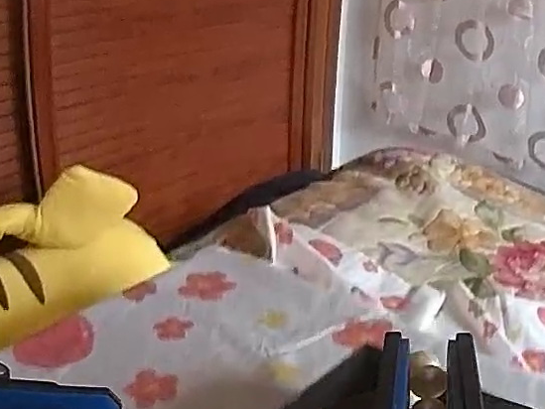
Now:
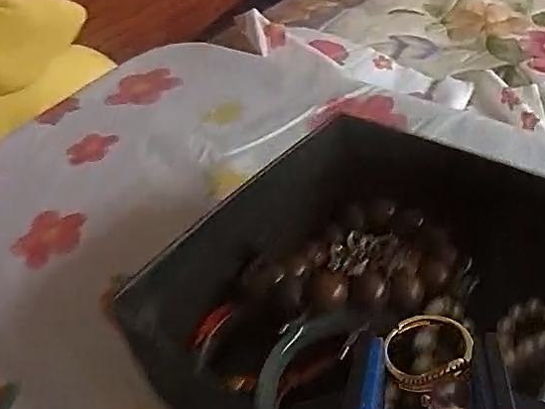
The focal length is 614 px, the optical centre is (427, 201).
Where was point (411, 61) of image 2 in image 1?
[394, 266]
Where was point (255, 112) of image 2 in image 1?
[295, 322]
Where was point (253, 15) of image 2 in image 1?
[266, 212]
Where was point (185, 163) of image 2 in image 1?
[248, 353]
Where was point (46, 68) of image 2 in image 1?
[99, 234]
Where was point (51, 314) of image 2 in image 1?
out of view
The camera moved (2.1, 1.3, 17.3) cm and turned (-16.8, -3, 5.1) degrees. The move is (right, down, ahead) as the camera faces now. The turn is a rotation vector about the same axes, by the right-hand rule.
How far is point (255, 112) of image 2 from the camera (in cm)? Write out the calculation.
Match in image 1: (295, 322)
Lens distortion: too large to triangulate
Depth ≈ 36.4 cm
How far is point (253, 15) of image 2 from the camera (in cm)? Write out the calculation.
Match in image 1: (266, 212)
Lens distortion: too large to triangulate
Depth ≈ 88.4 cm
